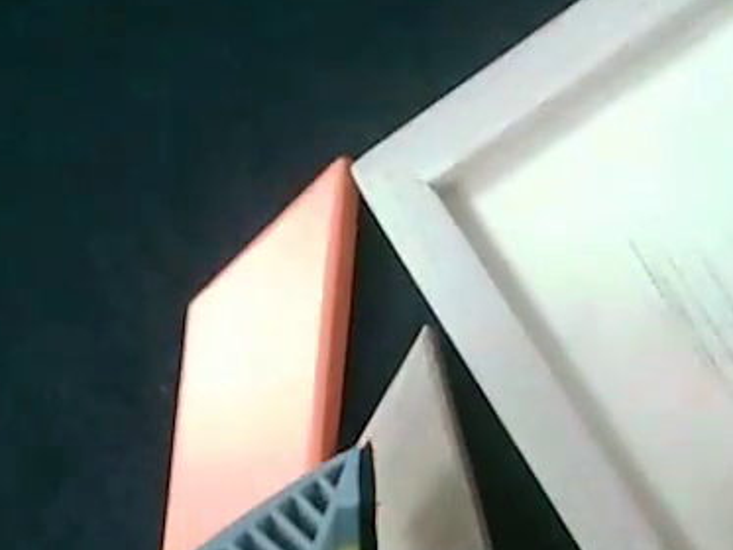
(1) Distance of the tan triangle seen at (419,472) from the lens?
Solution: around 0.127 meters
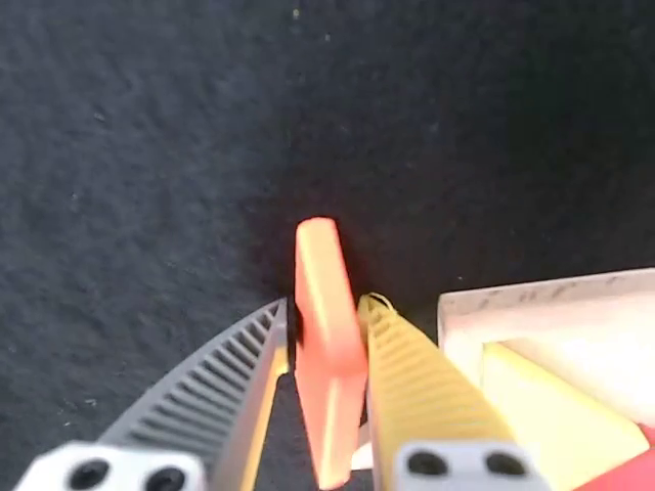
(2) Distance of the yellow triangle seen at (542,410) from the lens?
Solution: around 0.124 meters
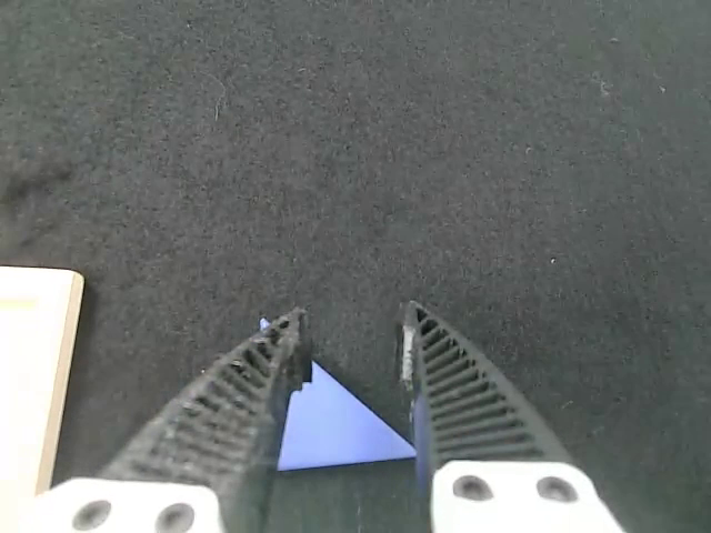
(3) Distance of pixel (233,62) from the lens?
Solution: around 0.206 meters
